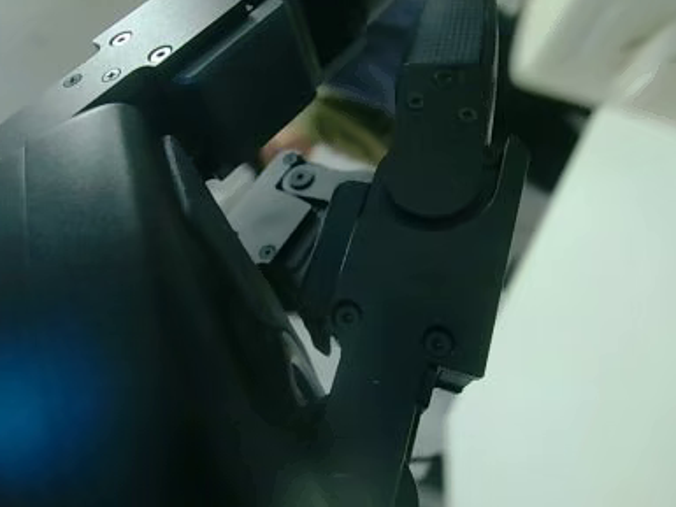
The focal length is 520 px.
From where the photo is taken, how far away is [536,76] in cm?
23.1

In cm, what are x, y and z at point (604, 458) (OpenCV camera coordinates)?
(19.6, 15.1, 39.0)

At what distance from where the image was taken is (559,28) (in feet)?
0.676

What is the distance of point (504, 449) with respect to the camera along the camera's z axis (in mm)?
593

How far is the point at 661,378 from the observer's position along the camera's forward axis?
1.151 ft

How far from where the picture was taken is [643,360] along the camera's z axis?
37.4 centimetres

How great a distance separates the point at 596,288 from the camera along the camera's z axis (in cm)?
47.7

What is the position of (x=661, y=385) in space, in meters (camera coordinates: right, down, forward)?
(0.212, 0.087, 0.349)

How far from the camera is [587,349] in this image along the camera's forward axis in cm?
46.2

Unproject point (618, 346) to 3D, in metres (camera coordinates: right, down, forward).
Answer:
(0.218, 0.072, 0.412)

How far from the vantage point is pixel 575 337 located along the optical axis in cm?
48.9

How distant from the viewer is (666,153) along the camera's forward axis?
0.418 meters
